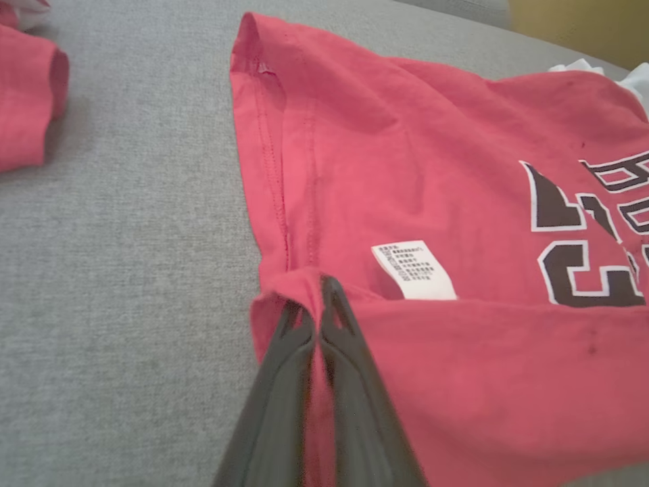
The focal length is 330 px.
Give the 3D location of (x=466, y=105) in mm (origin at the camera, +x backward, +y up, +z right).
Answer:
(-212, 87, 89)

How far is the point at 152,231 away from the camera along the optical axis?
13.2 centimetres

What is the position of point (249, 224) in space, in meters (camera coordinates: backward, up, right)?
(-0.144, 0.008, -0.033)

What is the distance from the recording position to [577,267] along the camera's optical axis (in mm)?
174

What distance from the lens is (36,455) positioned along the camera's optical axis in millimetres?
92

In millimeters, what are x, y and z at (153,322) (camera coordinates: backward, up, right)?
(-117, -29, -62)

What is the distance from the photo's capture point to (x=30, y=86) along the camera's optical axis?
0.125 metres

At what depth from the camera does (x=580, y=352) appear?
5.60 inches

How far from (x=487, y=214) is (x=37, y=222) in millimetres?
206

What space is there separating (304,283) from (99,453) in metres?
0.086

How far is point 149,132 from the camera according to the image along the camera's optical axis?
0.155 metres

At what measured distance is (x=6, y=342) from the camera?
102mm

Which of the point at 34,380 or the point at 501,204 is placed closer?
the point at 34,380

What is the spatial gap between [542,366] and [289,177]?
0.134 meters

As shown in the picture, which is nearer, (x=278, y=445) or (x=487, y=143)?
(x=278, y=445)

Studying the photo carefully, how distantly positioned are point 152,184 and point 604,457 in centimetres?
21.6

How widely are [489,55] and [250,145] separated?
0.250 metres

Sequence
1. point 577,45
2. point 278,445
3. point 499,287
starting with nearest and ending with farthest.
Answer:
1. point 278,445
2. point 499,287
3. point 577,45

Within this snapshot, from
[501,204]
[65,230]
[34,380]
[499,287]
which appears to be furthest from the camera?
[501,204]

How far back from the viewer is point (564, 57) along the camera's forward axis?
0.353 m

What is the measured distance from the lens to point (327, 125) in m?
0.178

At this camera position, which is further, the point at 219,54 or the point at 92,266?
the point at 219,54

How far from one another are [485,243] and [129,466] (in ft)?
0.575
